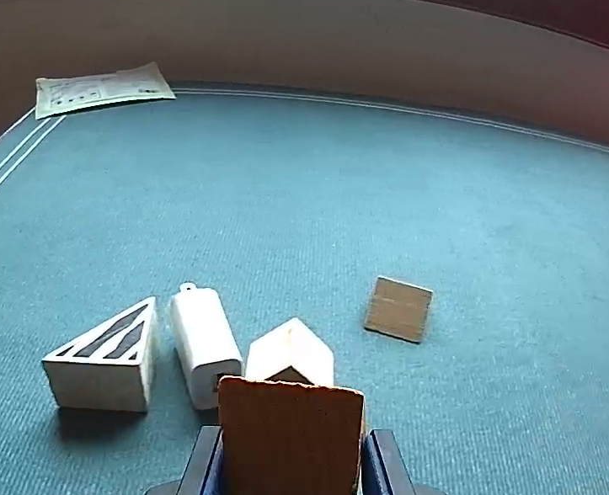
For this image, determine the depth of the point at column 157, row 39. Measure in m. 0.579 m
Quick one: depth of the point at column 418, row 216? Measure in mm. 359 mm
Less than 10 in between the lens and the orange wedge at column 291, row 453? yes
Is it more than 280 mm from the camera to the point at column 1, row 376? no
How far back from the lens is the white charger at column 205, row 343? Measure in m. 0.198 m
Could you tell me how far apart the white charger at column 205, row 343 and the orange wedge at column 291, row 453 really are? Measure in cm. 10.5 cm
